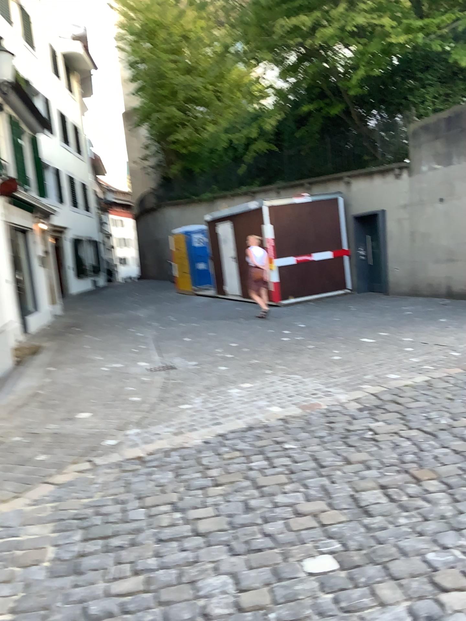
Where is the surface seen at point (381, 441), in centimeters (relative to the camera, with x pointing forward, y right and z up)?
(352, 102, -94)

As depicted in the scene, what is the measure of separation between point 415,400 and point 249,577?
8.59ft

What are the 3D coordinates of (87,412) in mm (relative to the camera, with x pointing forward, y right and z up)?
(4973, -1392, -1047)

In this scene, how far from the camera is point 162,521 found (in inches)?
108

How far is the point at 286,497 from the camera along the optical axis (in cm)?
287

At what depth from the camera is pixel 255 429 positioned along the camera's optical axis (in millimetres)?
4102

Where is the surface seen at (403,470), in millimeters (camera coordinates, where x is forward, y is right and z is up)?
(3025, 1001, -978)

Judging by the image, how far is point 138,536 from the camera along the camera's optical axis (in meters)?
2.62

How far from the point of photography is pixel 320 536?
2434 mm

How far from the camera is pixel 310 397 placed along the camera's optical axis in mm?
4770

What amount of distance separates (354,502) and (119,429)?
2347mm

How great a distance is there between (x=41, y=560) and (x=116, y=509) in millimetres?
513

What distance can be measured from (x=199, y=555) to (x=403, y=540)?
93 centimetres

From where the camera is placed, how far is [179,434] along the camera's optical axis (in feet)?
13.7

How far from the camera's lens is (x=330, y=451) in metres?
3.47

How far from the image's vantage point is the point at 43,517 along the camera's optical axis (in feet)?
9.71
